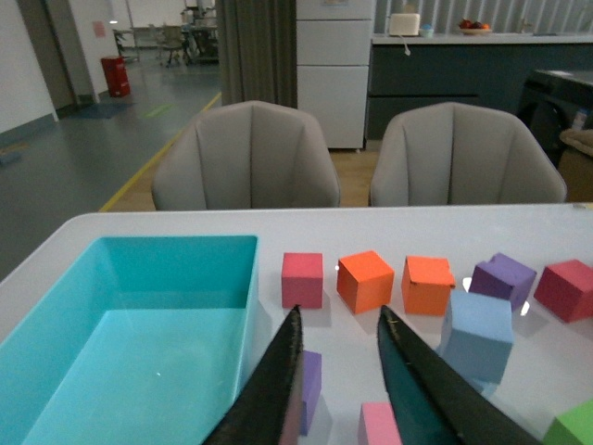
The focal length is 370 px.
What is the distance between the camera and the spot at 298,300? It's about 0.533 metres away.
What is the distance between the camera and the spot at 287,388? It's about 0.069 metres away.
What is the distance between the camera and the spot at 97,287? It's about 0.517 metres away.
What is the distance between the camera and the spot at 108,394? It's about 0.424 metres away.
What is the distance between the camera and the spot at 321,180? It's about 0.903 metres away.
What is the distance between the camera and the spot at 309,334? It's about 0.503 metres away.
